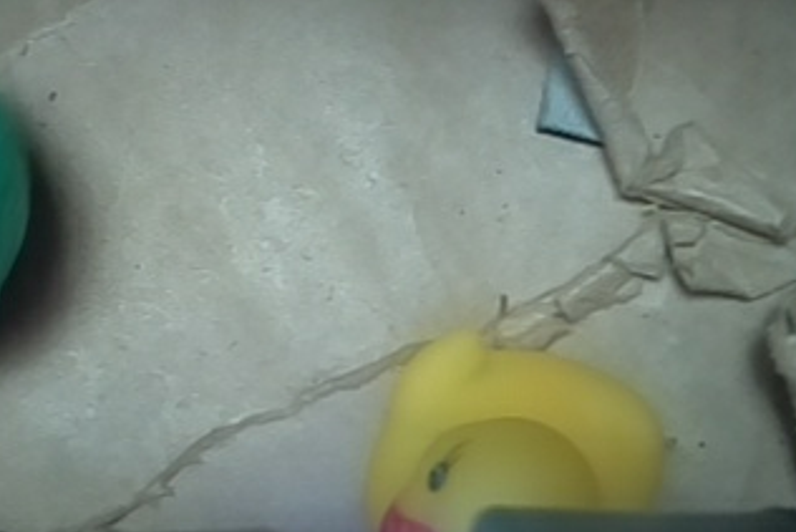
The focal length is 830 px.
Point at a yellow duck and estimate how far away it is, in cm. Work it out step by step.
Location: (472, 394)
Opposite edges: (367, 495), (628, 389)
Apparent size = sqrt((628 - 367)^2 + (495 - 389)^2) = 282 px
Real size ≈ 3.4 cm
Depth = focal length * real size / apparent size = 830 * 3.4 / 282 = 10.0 cm
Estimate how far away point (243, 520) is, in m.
0.104
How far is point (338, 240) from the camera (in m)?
0.108
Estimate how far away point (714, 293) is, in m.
0.102
